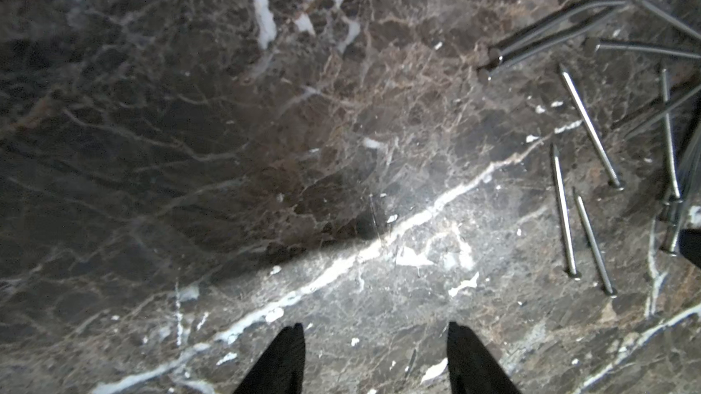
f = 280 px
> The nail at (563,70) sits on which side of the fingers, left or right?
right
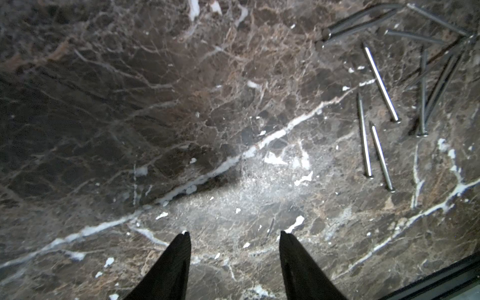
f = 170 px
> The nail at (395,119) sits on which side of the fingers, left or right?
right
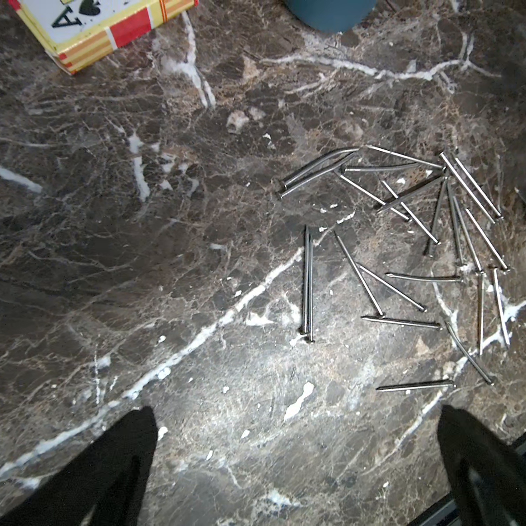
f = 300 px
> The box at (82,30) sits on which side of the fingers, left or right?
left
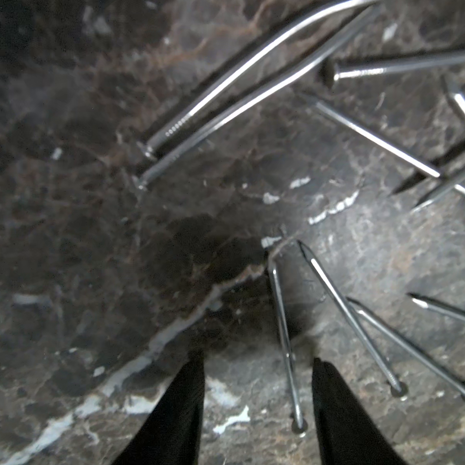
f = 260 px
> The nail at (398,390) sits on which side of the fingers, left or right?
right
